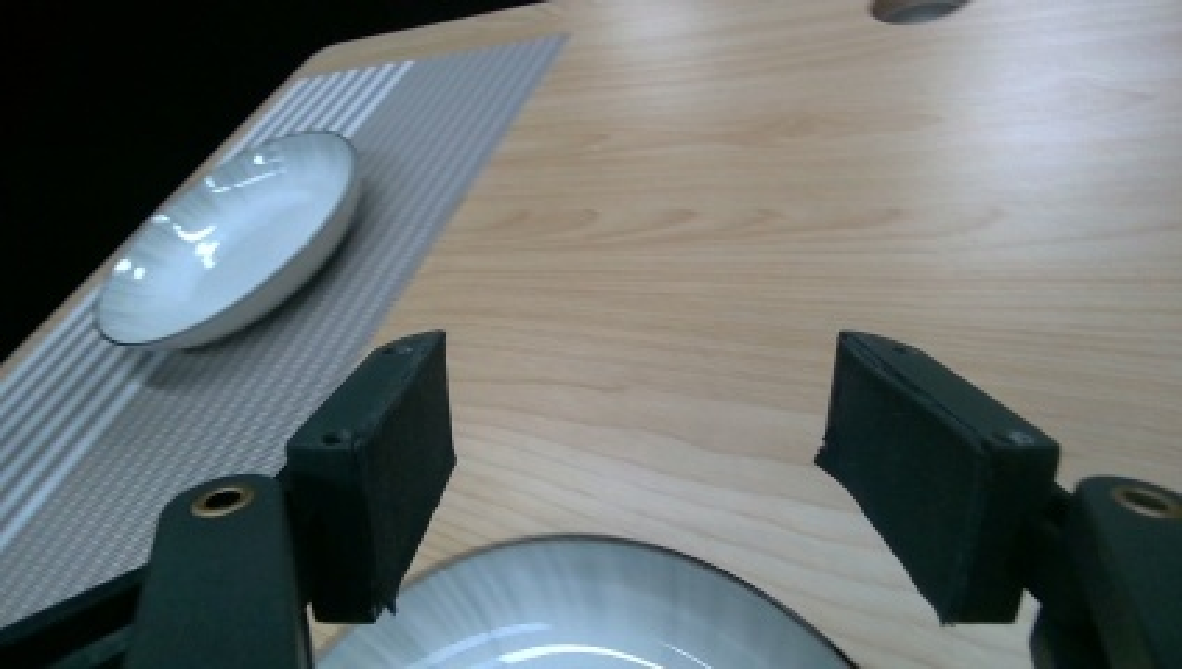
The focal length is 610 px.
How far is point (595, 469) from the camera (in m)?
0.214
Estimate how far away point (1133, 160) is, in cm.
21.5
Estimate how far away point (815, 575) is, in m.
0.170
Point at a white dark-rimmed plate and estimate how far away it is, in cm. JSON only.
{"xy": [232, 235], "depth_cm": 41.7}
